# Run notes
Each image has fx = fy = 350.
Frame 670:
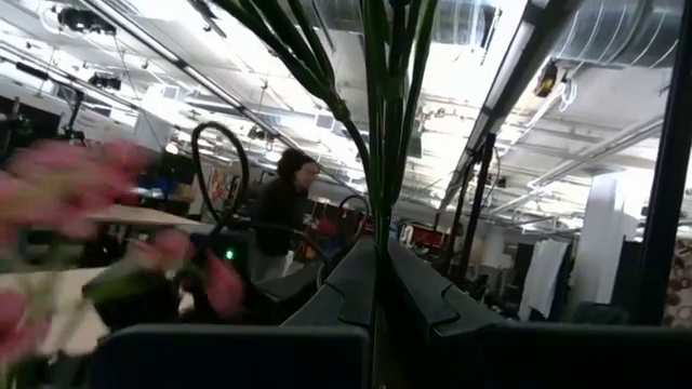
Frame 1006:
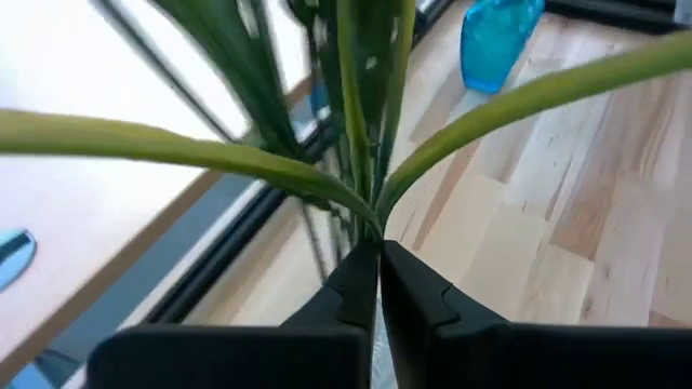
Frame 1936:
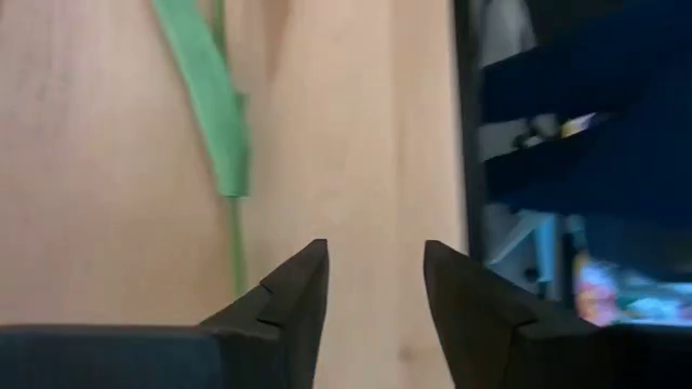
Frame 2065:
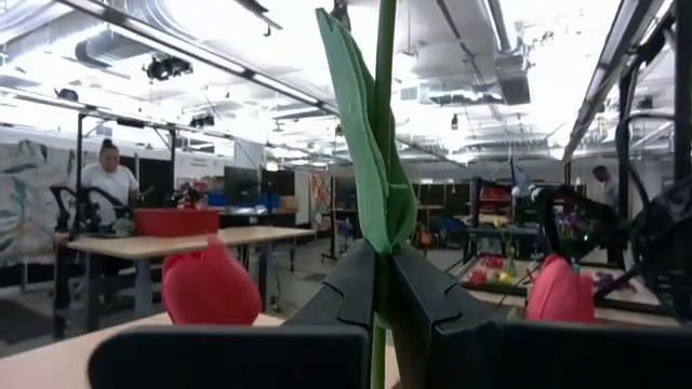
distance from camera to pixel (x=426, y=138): 534 cm
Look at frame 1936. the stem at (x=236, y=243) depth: 15 cm
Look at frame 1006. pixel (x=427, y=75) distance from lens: 45 cm
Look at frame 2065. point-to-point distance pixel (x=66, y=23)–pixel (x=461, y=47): 420 cm
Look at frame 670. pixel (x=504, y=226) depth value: 508 cm
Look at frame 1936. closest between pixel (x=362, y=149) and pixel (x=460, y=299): Pixel (x=460, y=299)
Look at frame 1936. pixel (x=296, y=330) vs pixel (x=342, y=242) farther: Pixel (x=342, y=242)
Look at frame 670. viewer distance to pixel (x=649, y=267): 61 cm
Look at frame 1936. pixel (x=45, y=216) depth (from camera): 12 cm
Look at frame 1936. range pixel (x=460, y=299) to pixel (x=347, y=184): 12 cm
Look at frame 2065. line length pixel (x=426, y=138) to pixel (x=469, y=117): 69 cm
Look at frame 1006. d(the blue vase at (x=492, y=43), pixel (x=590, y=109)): 14 cm
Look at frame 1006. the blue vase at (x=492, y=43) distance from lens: 37 cm
